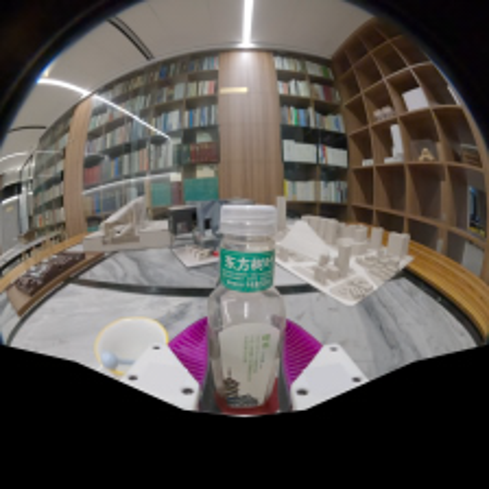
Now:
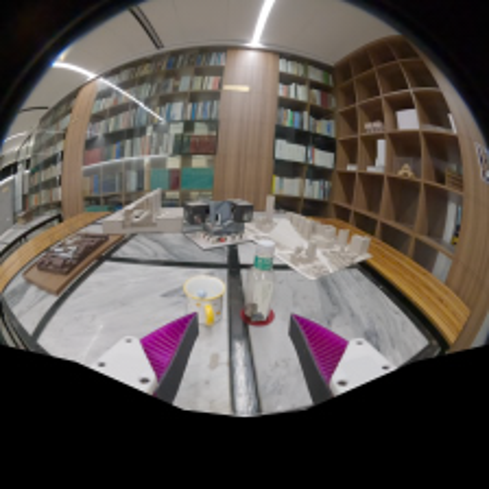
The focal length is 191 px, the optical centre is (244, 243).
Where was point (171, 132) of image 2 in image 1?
[169, 143]
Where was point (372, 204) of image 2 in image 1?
[394, 200]
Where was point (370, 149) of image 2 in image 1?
[383, 139]
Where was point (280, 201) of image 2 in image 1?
[295, 209]
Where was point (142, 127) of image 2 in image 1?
[140, 140]
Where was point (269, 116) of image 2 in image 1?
[272, 116]
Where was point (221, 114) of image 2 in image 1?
[220, 119]
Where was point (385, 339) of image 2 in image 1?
out of view
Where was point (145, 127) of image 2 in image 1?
[142, 140]
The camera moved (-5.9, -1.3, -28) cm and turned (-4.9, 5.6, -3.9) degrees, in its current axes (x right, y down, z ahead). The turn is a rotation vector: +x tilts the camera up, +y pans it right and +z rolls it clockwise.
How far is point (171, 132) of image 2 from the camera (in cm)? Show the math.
In image 1: (169, 143)
Lens distortion: too large to triangulate
Depth ≈ 211.1 cm
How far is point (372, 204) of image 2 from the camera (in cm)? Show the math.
In image 1: (394, 200)
Lens distortion: too large to triangulate
Depth ≈ 213.2 cm
